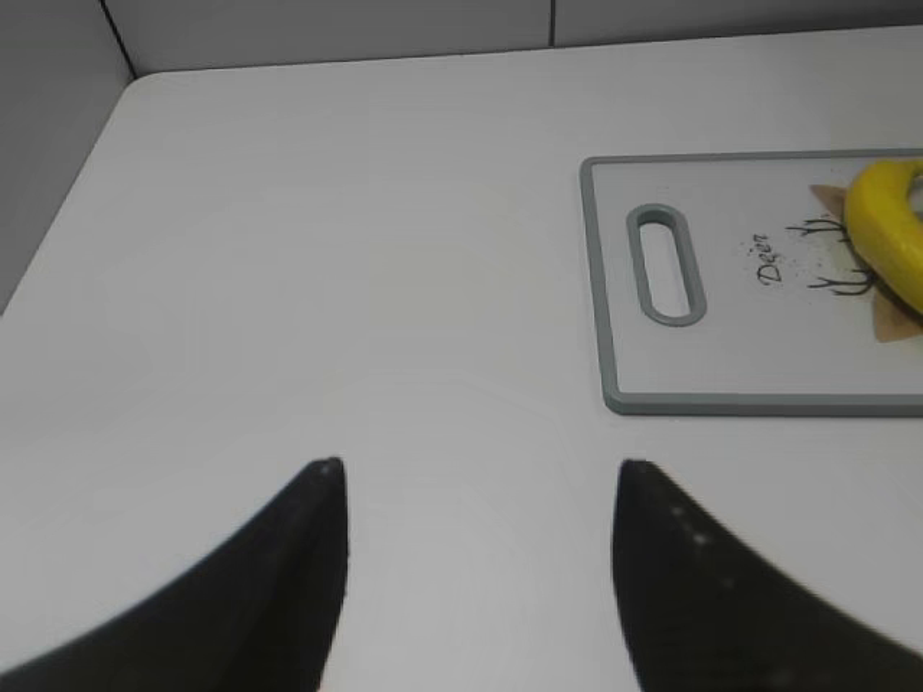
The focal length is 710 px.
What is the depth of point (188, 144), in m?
0.593
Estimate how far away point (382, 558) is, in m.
0.353
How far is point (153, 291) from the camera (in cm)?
48.3
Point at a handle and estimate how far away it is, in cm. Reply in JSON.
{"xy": [665, 215], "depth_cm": 49.7}
